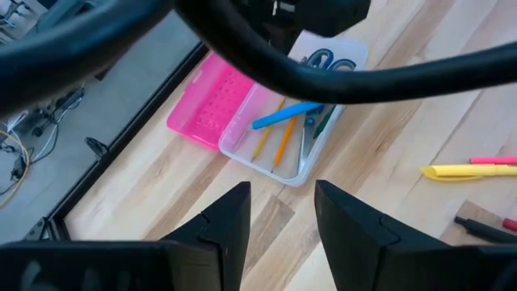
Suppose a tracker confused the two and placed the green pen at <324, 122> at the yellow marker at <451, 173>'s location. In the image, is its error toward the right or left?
Right
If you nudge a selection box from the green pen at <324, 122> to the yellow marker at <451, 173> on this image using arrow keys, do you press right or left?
Right
